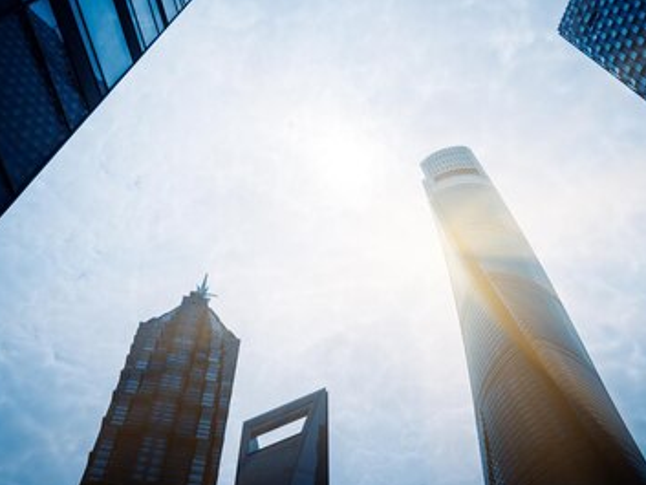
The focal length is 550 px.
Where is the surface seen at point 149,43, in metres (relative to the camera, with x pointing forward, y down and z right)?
(15.43, -5.65, -4.95)

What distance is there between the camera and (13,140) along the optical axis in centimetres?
926

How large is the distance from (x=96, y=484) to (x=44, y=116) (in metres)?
81.9

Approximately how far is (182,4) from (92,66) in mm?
7260

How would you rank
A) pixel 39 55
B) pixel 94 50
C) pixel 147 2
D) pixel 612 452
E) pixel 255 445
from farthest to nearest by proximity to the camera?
1. pixel 612 452
2. pixel 255 445
3. pixel 147 2
4. pixel 94 50
5. pixel 39 55

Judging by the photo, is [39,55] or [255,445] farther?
[255,445]

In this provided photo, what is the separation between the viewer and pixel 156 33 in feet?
52.1

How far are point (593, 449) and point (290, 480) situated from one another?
64468 mm

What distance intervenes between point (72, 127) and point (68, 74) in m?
1.08

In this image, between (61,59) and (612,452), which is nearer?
(61,59)

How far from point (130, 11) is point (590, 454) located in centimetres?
8425

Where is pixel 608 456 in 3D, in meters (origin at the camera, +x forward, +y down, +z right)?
(76.55, 28.65, 38.06)

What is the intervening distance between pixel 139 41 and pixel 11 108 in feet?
20.8

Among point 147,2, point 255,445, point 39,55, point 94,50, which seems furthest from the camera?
point 255,445

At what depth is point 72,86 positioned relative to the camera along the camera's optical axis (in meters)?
11.2

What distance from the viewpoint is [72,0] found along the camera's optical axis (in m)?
11.0

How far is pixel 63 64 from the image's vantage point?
1078 cm

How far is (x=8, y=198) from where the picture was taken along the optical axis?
30.2 ft

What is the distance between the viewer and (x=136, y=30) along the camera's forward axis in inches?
562

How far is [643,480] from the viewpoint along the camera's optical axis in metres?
73.7

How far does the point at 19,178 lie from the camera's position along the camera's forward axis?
955 cm

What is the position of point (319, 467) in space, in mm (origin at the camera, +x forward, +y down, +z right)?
(30443, 12252, -270)
